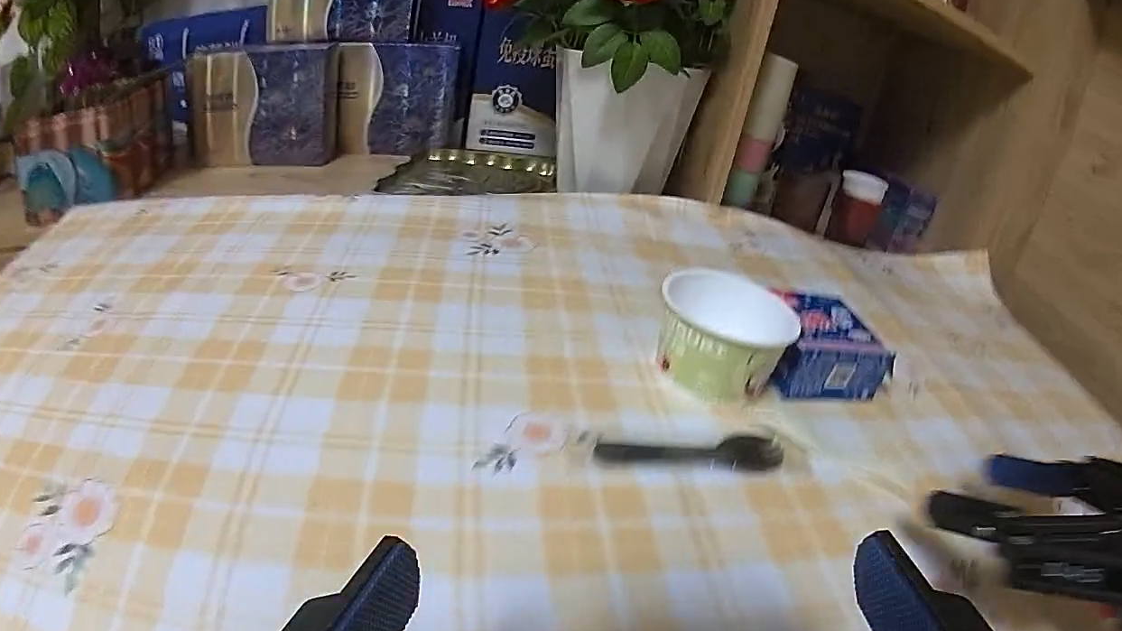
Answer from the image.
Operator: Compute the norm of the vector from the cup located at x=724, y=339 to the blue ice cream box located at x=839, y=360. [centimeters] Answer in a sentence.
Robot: I get 9.8 cm.
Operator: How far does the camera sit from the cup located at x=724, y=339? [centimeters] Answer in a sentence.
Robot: Its depth is about 29.7 cm.
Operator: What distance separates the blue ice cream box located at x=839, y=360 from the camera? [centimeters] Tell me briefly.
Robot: 34.5 cm, roughly.
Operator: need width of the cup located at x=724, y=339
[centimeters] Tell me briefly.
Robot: Looks like 7.7 cm.
